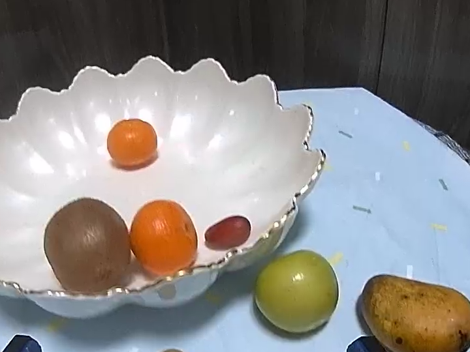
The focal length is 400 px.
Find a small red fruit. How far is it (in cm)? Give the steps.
Position in the image: (228, 231)
Edge pixels: (206, 245), (249, 223)
Span in the image = sqrt((249 - 206)**2 + (245 - 223)**2) = 48 px
Physical span ~ 3.2 cm
Distance from the camera = focal length * physical span / span in the image = 400 * 3.2 / 48 = 26.7 cm
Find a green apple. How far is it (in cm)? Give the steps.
Position in the image: (296, 289)
Edge pixels: (255, 305), (337, 282)
Span in the image = sqrt((337 - 255)**2 + (305 - 282)**2) = 85 px
Physical span ~ 4.7 cm
Distance from the camera = focal length * physical span / span in the image = 400 * 4.7 / 85 = 22.1 cm
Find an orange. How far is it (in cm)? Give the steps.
Position in the image: (164, 236)
Edge pixels: (132, 252), (193, 223)
Span in the image = sqrt((193 - 132)**2 + (252 - 223)**2) = 68 px
Physical span ~ 4.1 cm
Distance from the camera = focal length * physical span / span in the image = 400 * 4.1 / 68 = 24.1 cm
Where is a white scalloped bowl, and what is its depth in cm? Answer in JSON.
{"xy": [2, 177], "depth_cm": 31.4}
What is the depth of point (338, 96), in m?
0.436
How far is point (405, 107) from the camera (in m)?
0.458
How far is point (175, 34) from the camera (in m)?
0.646
